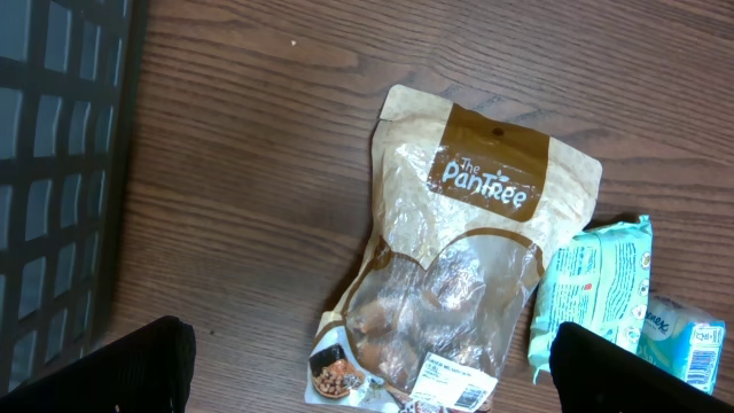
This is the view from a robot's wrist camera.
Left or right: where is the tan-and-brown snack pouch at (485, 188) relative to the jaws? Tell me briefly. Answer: Right.
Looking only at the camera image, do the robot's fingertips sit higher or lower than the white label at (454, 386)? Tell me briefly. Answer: In the camera image, the robot's fingertips appear higher than the white label at (454, 386).
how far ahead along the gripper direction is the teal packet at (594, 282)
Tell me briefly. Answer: 5.3 inches.
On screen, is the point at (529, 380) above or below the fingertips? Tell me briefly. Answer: In the photo, the point at (529, 380) is below the fingertips.
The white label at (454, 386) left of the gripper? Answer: nope
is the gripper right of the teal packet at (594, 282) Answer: nope
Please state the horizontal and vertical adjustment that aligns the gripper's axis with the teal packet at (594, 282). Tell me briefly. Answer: The gripper should go 6.1 inches right and 3.4 inches down.
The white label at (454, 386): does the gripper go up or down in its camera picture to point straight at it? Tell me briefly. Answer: Shift down.
